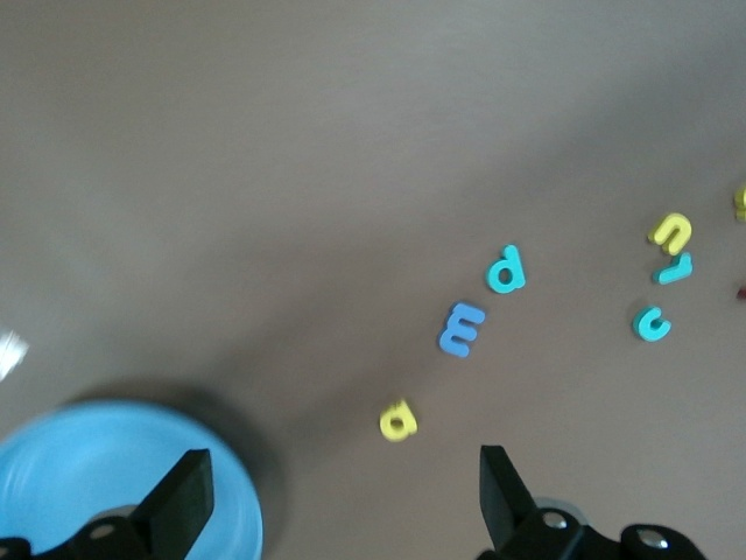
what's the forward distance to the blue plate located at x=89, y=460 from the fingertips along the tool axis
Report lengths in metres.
Around 0.152 metres forward.
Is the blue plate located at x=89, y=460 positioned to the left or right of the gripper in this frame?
It's left for the blue plate located at x=89, y=460.
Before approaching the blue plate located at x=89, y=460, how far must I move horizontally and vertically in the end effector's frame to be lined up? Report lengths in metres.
Shift 0.197 metres left and 0.078 metres down.
